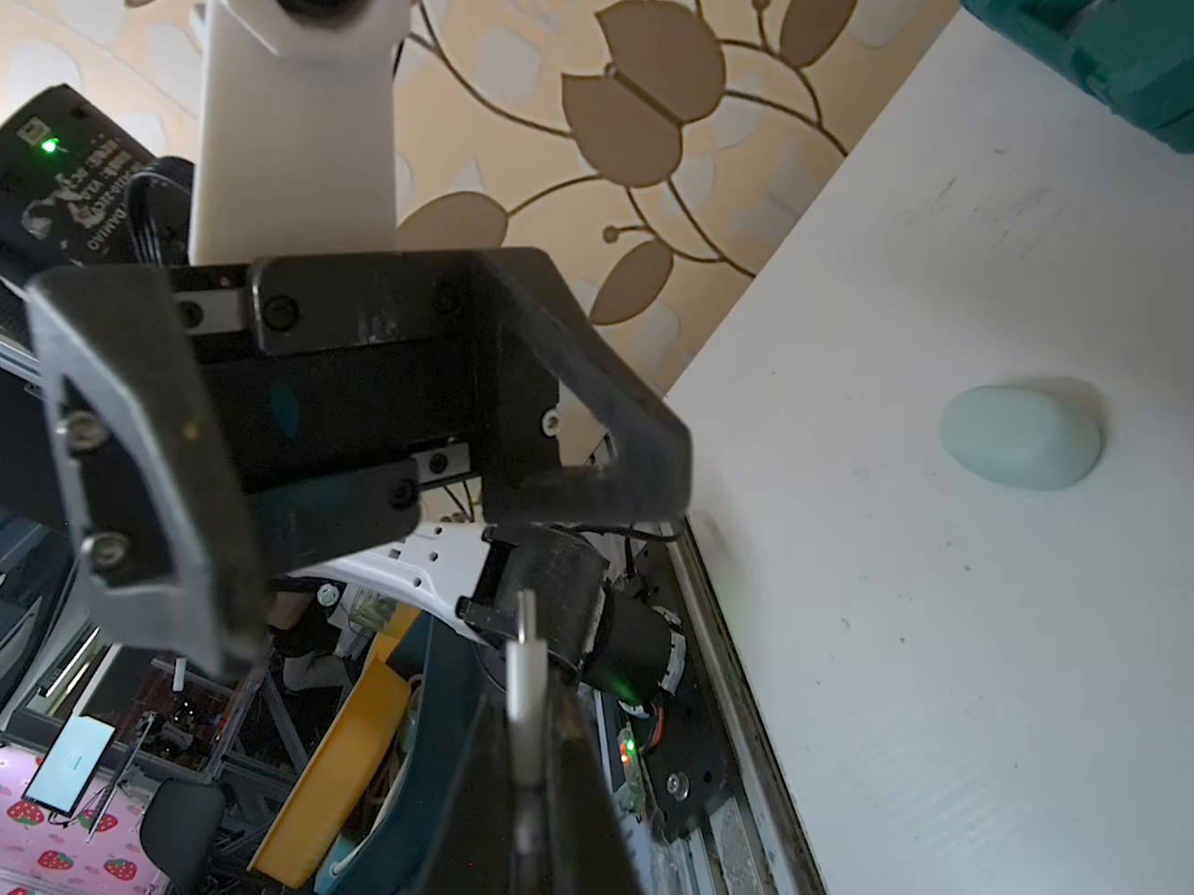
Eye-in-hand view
> So how far away from us is the mint case in this picture? [centimetres] Return JSON.
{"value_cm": 27.5}
> Planning a pinch grasp on the mint case: how wide is it? [centimetres] Return JSON.
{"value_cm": 4.3}
